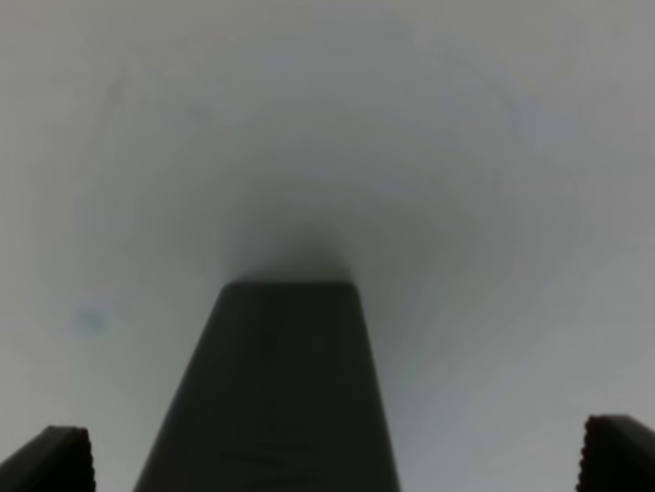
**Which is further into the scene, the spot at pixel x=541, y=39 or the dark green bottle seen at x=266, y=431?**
It's the spot at pixel x=541, y=39.

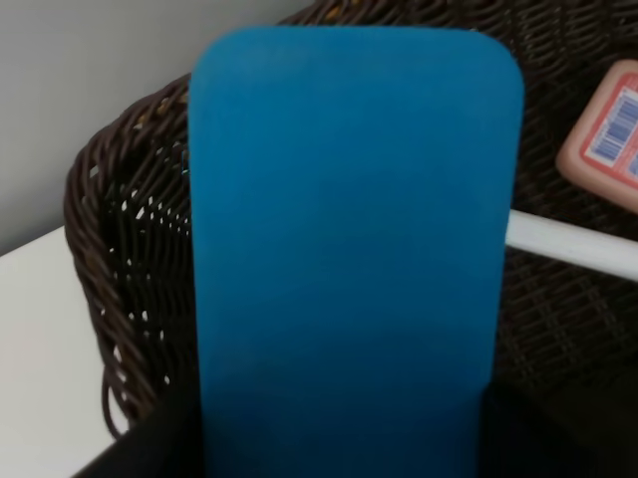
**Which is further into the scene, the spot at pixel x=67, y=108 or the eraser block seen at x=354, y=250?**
It's the spot at pixel x=67, y=108.

